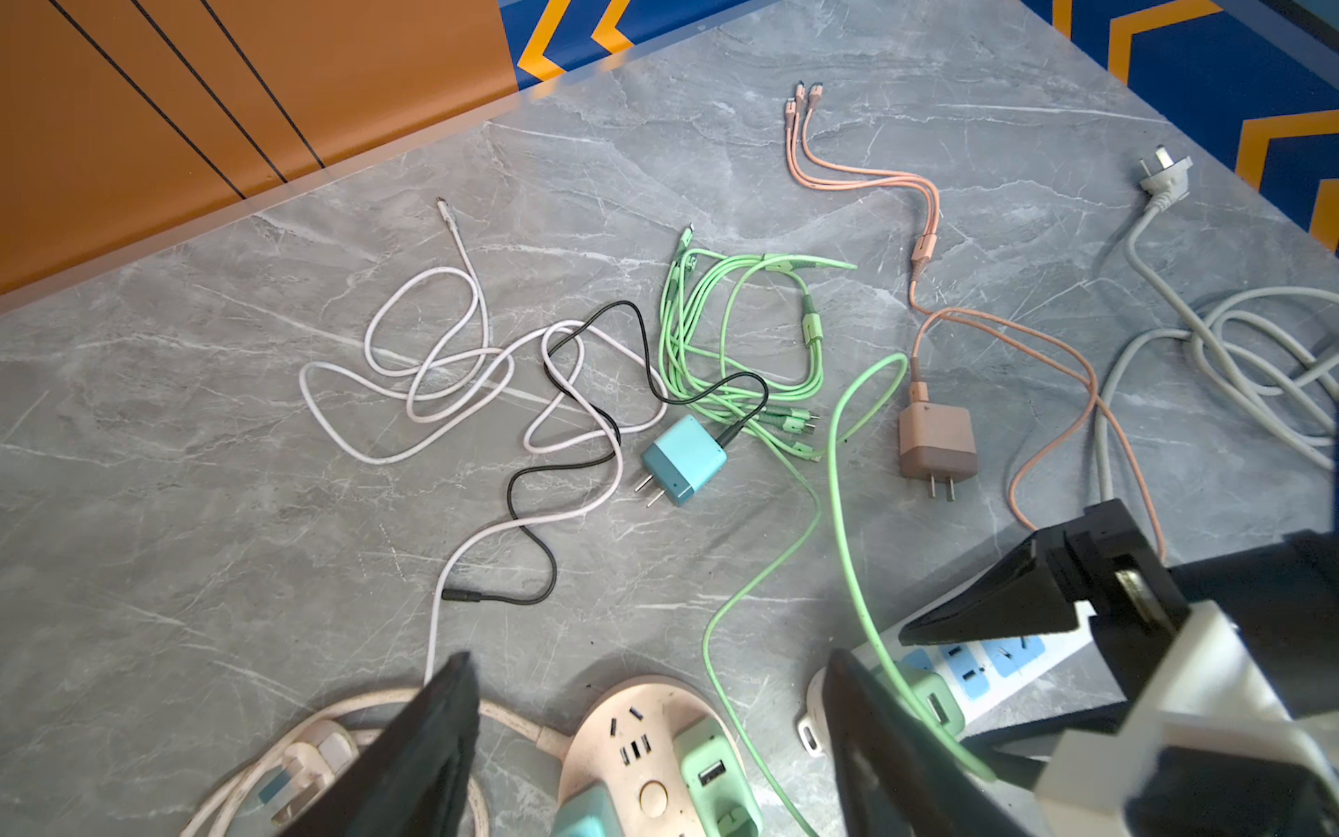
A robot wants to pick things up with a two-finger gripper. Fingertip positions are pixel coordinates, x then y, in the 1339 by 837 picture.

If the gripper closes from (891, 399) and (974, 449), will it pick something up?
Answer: Yes

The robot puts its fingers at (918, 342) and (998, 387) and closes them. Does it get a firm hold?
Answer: No

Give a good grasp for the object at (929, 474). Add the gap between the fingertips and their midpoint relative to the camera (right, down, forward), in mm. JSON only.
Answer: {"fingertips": [[875, 435], [982, 465]], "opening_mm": 77, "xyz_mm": [197, 27, 336]}

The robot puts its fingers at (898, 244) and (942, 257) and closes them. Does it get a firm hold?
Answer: Yes

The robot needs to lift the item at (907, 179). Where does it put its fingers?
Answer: [[896, 236], [948, 225]]

